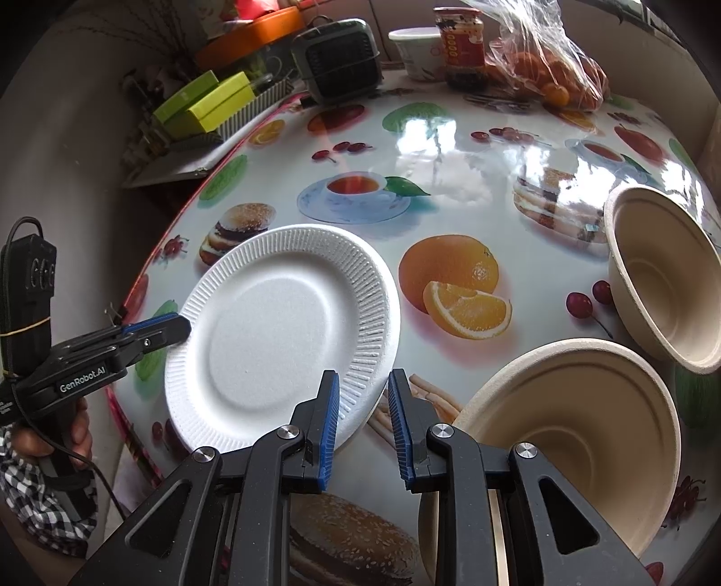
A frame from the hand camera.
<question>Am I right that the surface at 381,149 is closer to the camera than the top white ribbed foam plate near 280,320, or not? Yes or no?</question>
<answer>no</answer>
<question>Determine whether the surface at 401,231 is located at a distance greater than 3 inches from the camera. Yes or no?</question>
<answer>yes</answer>
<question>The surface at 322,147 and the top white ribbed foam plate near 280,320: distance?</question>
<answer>8.7 inches</answer>
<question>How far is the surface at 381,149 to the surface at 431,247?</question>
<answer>5.5 inches</answer>
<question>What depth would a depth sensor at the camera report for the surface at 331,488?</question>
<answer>5.1 inches</answer>
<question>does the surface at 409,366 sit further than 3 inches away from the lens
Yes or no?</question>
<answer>yes</answer>
